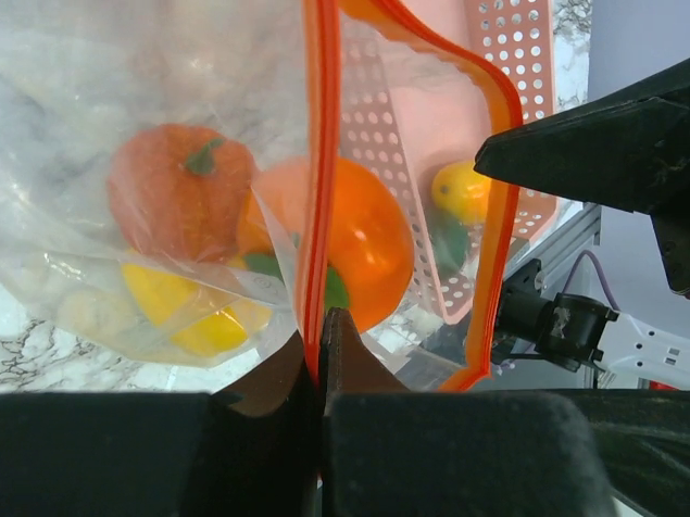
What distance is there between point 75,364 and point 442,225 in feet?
1.054

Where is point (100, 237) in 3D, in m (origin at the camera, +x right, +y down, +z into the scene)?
(-0.148, -0.013, 0.257)

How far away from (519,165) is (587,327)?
15.89 inches

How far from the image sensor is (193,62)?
0.269m

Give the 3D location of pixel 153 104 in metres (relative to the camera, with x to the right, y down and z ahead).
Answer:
(-0.117, -0.094, 0.260)

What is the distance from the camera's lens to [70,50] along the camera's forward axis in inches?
8.99

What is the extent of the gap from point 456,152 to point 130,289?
0.340 metres

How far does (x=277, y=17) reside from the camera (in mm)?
297

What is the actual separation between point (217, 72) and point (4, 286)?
0.179 meters

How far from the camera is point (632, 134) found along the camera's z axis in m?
0.139

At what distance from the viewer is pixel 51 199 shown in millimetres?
238

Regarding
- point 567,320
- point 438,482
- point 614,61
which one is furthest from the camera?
point 614,61

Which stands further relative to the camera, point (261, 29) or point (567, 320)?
point (567, 320)

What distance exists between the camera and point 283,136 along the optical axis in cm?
32.2

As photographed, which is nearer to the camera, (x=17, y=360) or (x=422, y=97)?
(x=17, y=360)

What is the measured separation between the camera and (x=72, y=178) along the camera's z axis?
24.2 centimetres

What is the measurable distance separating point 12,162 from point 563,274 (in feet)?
2.413

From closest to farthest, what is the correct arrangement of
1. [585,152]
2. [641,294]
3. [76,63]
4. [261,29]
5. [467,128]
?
[585,152] < [76,63] < [261,29] < [467,128] < [641,294]

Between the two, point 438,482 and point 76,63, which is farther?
point 76,63

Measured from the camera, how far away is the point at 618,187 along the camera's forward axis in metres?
0.156

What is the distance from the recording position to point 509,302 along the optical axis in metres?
0.570

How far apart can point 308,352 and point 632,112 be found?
12.6cm

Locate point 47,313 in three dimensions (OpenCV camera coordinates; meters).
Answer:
(-0.175, 0.032, 0.249)
